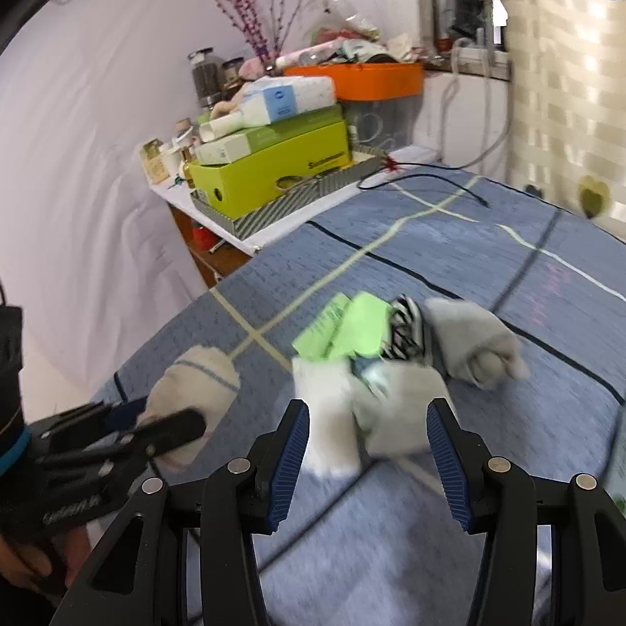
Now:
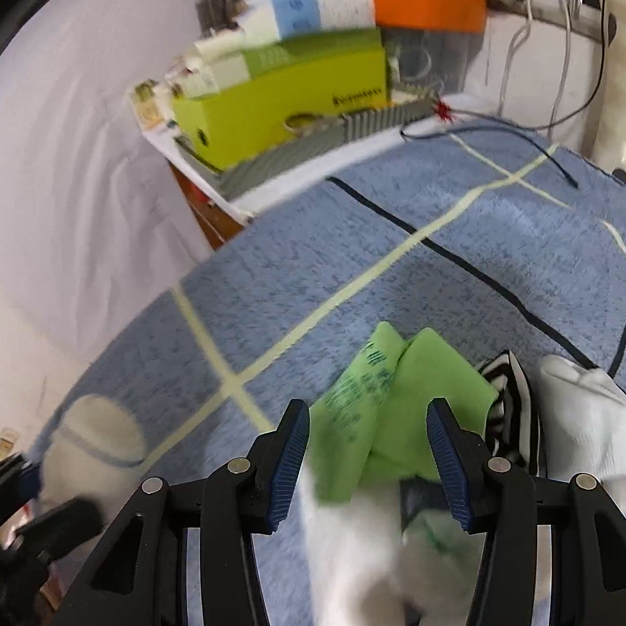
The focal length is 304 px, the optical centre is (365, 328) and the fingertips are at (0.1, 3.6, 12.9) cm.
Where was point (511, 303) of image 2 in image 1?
[418, 279]
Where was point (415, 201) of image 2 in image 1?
[362, 231]
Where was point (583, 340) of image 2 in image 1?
[469, 294]
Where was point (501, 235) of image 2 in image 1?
[417, 244]
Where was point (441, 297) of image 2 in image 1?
[374, 280]
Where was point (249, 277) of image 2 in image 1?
[262, 281]
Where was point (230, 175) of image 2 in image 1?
[241, 222]
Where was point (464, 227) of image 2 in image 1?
[392, 242]
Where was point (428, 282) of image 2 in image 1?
[367, 274]
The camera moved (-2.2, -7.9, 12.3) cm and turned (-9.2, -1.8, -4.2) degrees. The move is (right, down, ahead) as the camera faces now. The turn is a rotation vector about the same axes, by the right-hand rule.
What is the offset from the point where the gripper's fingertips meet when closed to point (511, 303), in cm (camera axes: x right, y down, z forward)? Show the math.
Match in image 1: (418, 279)
Lens distortion: too large to triangulate
Estimated depth ≈ 17.6 cm
Right of the camera ≈ 9.2 cm
Down from the camera ≈ -1.6 cm
From the fingertips = (right, down, depth) - fingertips = (9.2, -1.6, 17.6) - (0.1, 3.6, 12.9) = (9.1, -5.2, 4.7) cm
Between the fingers? no
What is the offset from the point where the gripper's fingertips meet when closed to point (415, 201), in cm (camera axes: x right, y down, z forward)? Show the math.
Match in image 1: (362, 231)
Lens distortion: too large to triangulate
Estimated depth ≈ 22.8 cm
Right of the camera ≈ 4.0 cm
Down from the camera ≈ -10.2 cm
From the fingertips = (right, down, depth) - fingertips = (4.0, -10.2, 22.8) - (0.1, 3.6, 12.9) = (3.9, -13.8, 9.9) cm
Between the fingers? no
